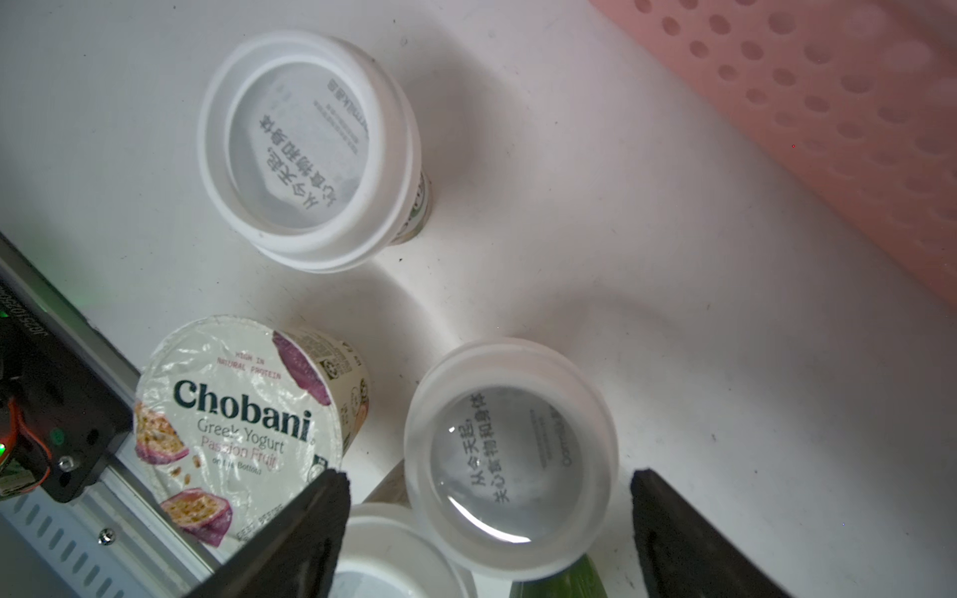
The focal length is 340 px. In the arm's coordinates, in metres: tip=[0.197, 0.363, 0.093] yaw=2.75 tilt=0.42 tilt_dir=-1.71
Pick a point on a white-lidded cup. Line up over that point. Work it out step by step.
White-lidded cup: at (509, 454)
Where the gripper would land: (486, 455)
Error right in the picture ≈ 0.007 m
Error up in the picture ≈ 0.001 m
Picture right, in the arm's axes = (cos(yaw), sin(yaw)) = (cos(2.75), sin(2.75)) = (-0.924, 0.382)
Picture up, in the arm's axes = (-sin(yaw), cos(yaw)) = (-0.382, -0.924)
Move = error right * picture right + error up * picture up = 0.007 * (-0.924, 0.382) + 0.001 * (-0.382, -0.924) = (-0.007, 0.002) m
New position = tip + move = (0.197, 0.363) + (-0.007, 0.002) = (0.190, 0.365) m
Distance to move = sqrt((-0.007)^2 + 0.002^2) = 0.007 m
Lined up before moving (within 0.02 m)? 0.007 < 0.02, so yes
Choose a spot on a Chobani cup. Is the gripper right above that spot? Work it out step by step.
Chobani cup: at (233, 429)
Where the gripper would land: (486, 455)
Error right in the picture ≈ -0.109 m
Error up in the picture ≈ -0.005 m (as if seen from straight overhead; perspective puts the point's pixel above the landing spot)
Picture right, in the arm's axes = (cos(yaw), sin(yaw)) = (cos(2.75), sin(2.75)) = (-0.924, 0.382)
Picture up, in the arm's axes = (-sin(yaw), cos(yaw)) = (-0.382, -0.924)
Move = error right * picture right + error up * picture up = -0.109 * (-0.924, 0.382) + (-0.005) * (-0.382, -0.924) = (0.103, -0.037) m
New position = tip + move = (0.197, 0.363) + (0.103, -0.037) = (0.300, 0.326) m
Distance to move = sqrt(0.103^2 + (-0.037)^2) = 0.109 m
Lined up (within 0.02 m)? 0.109 >= 0.02, so no
